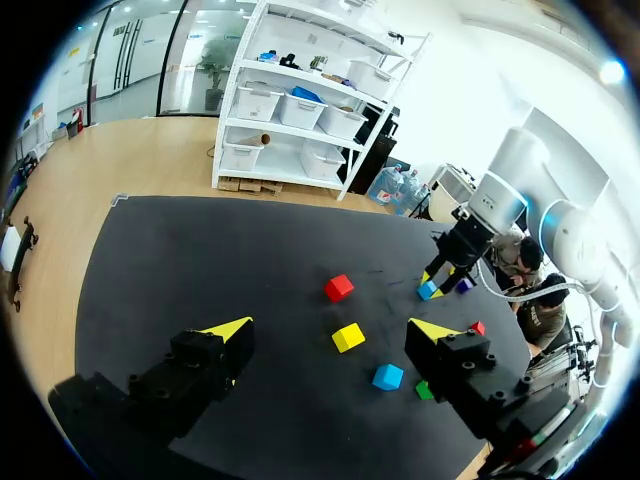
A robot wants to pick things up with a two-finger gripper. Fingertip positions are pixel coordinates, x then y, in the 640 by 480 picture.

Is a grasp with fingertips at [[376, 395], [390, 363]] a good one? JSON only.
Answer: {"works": true}

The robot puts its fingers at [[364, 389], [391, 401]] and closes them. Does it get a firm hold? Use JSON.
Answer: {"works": false, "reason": "misses"}

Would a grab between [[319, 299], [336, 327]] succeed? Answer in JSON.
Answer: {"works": false, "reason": "misses"}

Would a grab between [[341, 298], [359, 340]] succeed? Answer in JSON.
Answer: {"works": false, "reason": "finger_hits_object"}

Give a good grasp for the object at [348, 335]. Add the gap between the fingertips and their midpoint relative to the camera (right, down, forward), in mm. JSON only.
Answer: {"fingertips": [[336, 326], [352, 353]], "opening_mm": 48, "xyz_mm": [22, 139, 284]}

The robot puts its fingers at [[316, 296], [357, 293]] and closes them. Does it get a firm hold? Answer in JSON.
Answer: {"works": true}

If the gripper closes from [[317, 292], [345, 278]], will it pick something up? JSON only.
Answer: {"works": true}

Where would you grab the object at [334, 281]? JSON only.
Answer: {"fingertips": [[318, 274], [354, 306]]}

